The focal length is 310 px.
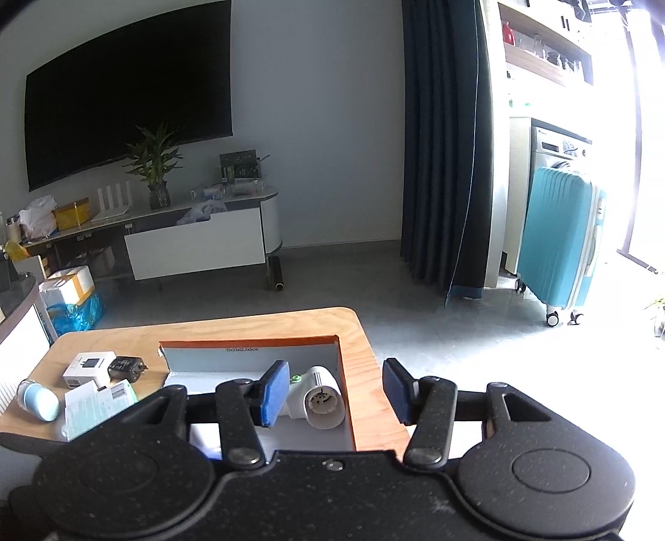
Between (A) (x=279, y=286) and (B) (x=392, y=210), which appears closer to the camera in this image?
(A) (x=279, y=286)

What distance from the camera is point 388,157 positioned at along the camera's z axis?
1423 millimetres

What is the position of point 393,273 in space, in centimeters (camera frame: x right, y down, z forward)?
(27.7, -8.8, 145.4)

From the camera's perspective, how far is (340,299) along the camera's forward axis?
4.117 feet

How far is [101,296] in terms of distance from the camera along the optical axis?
1164mm

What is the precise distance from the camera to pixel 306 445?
0.248m

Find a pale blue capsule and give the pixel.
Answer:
(38, 400)

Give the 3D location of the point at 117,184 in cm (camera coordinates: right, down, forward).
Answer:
(-109.3, -53.6, 120.8)

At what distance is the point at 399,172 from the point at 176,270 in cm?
113.7

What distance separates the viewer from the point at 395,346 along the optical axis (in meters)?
0.963

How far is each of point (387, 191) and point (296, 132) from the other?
0.545 m

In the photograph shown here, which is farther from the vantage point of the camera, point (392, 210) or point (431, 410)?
point (392, 210)

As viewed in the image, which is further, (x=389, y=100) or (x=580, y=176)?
(x=389, y=100)

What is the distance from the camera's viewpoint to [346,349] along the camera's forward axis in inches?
15.04

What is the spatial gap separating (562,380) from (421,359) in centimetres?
47.2

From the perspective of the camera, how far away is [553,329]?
0.972m

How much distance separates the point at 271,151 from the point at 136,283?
1001mm

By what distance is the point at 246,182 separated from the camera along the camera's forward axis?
123.6 cm
